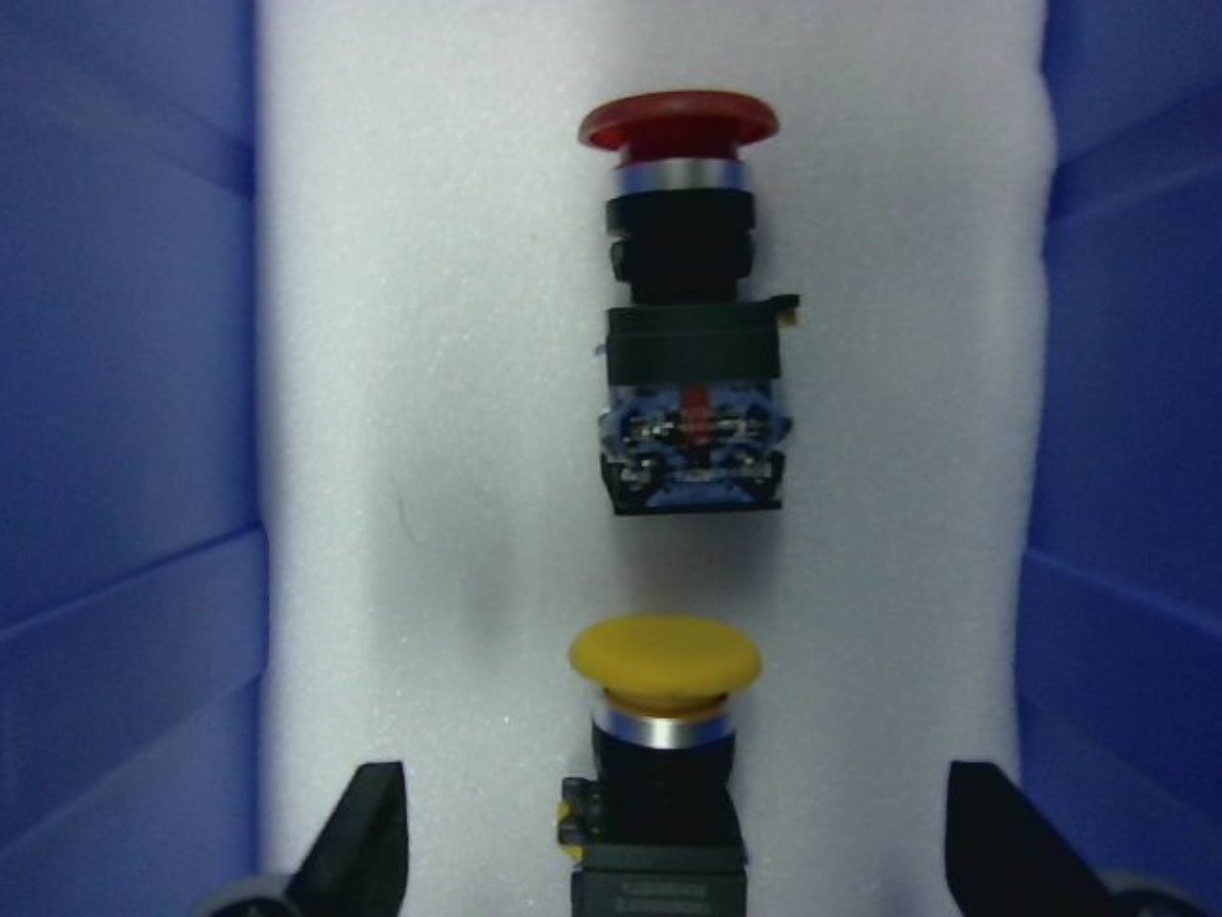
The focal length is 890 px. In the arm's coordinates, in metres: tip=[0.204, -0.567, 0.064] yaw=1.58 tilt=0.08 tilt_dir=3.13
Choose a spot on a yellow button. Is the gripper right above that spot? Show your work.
Yellow button: at (659, 663)
Spot straight below the gripper: (680, 757)
Error right in the image: about -0.004 m
Error up in the image: about 0.017 m
Image right, in the arm's axes = (cos(yaw), sin(yaw)) = (cos(1.58), sin(1.58)) = (-0.009, 1.000)
Image up, in the arm's axes = (-sin(yaw), cos(yaw)) = (-1.000, -0.009)
Move = error right * image right + error up * image up = -0.004 * (-0.009, 1.000) + 0.017 * (-1.000, -0.009) = (-0.017, -0.004) m
New position = tip + move = (0.204, -0.567) + (-0.017, -0.004) = (0.187, -0.571) m
Distance to move = sqrt((-0.017)^2 + (-0.004)^2) = 0.017 m
Lined up (within 0.02 m)? 0.017 < 0.02, so yes
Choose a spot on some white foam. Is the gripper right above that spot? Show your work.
White foam: at (440, 287)
Spot straight below the gripper: (680, 757)
Error right in the image: about -0.050 m
Error up in the image: about 0.095 m
Image right, in the arm's axes = (cos(yaw), sin(yaw)) = (cos(1.58), sin(1.58)) = (-0.009, 1.000)
Image up, in the arm's axes = (-sin(yaw), cos(yaw)) = (-1.000, -0.009)
Move = error right * image right + error up * image up = -0.050 * (-0.009, 1.000) + 0.095 * (-1.000, -0.009) = (-0.095, -0.051) m
New position = tip + move = (0.204, -0.567) + (-0.095, -0.051) = (0.109, -0.618) m
Distance to move = sqrt((-0.095)^2 + (-0.051)^2) = 0.108 m
Lined up (within 0.02 m)? 0.108 >= 0.02, so no
